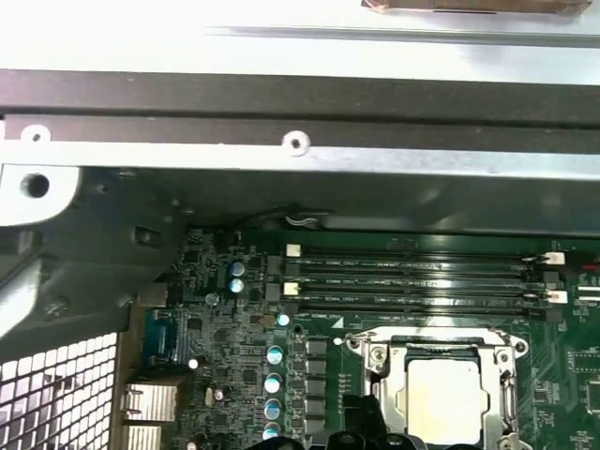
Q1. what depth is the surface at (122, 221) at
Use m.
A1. 0.116 m

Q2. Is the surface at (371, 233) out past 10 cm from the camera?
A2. yes

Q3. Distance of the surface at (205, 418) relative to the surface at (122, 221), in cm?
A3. 13.6 cm

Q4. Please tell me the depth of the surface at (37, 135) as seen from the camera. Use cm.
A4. 7.8 cm

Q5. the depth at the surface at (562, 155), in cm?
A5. 7.0 cm

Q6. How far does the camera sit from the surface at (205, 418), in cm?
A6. 20.1 cm

